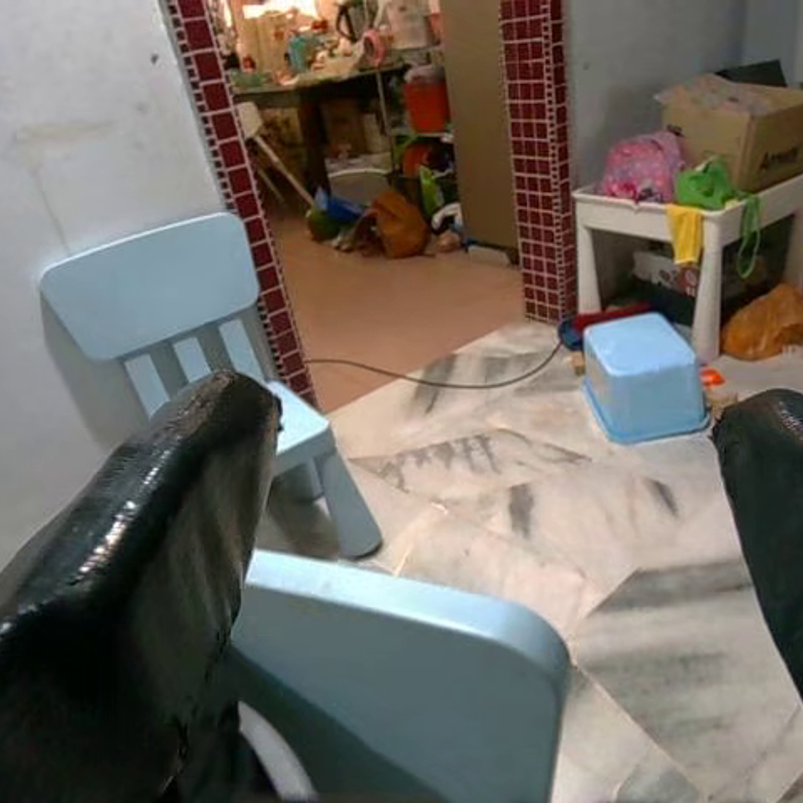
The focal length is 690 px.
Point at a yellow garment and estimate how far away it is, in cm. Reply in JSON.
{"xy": [685, 218], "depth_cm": 157.8}
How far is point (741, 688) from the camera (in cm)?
95.8
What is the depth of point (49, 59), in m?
1.08
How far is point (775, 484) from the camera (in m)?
0.09
